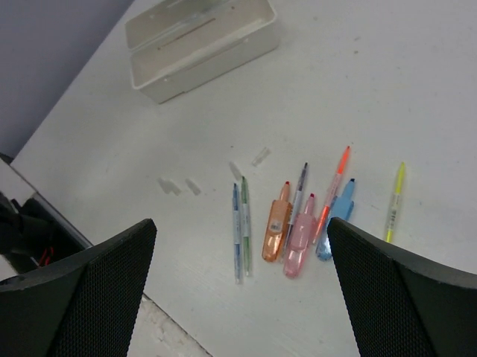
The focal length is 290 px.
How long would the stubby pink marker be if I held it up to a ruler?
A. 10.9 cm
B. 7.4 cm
A
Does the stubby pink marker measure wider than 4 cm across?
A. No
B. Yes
A
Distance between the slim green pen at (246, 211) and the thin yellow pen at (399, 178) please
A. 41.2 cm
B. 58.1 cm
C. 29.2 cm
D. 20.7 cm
D
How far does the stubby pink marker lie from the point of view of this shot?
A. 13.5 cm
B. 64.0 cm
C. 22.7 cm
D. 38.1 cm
D
